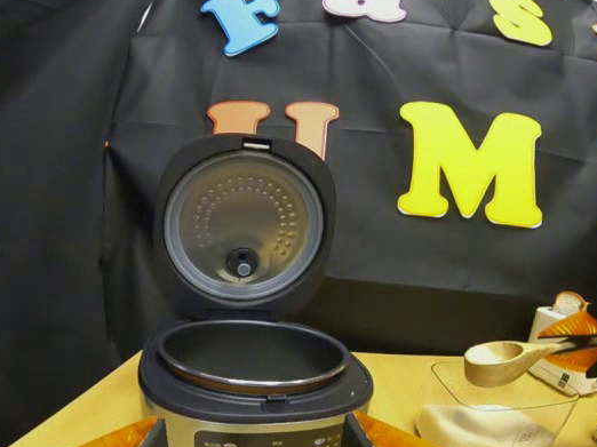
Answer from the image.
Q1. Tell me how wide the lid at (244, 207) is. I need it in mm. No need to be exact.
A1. about 202 mm

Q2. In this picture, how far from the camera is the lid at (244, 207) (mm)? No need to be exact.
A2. about 408 mm

